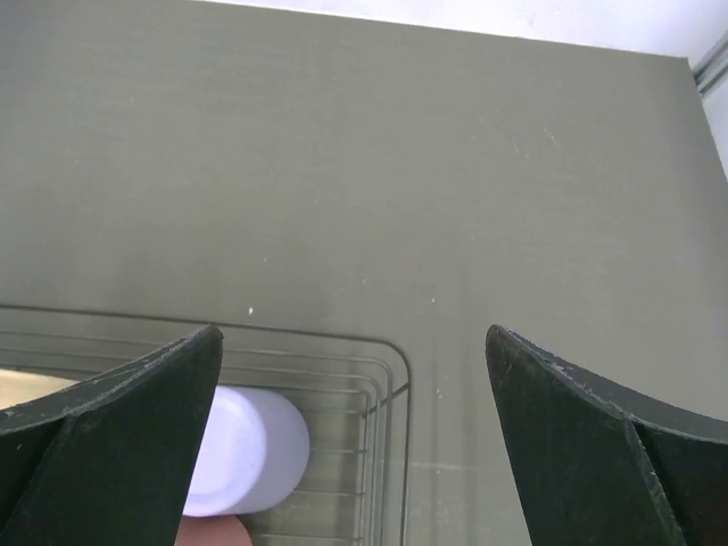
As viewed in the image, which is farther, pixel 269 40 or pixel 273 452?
pixel 269 40

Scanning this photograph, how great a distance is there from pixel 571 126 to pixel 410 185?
22.0cm

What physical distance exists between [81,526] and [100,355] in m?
0.35

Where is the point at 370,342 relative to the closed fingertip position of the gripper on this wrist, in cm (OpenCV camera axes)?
(0.9, 3.9, 25.1)

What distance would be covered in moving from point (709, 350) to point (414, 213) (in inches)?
12.41

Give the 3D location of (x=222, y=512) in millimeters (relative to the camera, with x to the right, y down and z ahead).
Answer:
(-67, 112, 210)

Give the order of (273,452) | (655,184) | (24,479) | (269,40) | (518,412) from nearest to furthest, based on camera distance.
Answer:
1. (24,479)
2. (518,412)
3. (273,452)
4. (655,184)
5. (269,40)

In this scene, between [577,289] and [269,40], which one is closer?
[577,289]

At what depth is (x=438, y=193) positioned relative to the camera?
469 millimetres

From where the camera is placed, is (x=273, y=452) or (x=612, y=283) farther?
(x=612, y=283)

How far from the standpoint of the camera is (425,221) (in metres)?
0.46

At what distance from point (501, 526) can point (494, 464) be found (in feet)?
0.15

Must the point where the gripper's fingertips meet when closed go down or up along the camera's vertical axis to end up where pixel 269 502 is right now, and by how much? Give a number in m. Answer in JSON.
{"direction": "down", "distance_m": 0.114}

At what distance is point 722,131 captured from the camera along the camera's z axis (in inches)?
22.03

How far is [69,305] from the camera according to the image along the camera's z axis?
391mm

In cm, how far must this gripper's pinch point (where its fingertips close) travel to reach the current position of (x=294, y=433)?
17.3

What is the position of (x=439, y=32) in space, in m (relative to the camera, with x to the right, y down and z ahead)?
(0.098, -0.314, 0.569)

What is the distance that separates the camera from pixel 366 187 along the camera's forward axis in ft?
1.53

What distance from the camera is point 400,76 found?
53.1cm

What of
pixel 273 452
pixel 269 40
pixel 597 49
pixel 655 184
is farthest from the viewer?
pixel 597 49

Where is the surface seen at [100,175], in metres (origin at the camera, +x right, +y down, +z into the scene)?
(-0.265, -0.102, 0.445)

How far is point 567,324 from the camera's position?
1.391ft

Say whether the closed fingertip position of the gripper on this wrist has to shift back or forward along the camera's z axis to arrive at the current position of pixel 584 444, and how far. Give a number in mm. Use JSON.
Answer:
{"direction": "back", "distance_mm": 64}

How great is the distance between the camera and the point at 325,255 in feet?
1.41

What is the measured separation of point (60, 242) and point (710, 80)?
2.610 feet

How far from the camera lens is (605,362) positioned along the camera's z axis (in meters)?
0.41

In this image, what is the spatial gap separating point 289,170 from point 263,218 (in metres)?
0.06
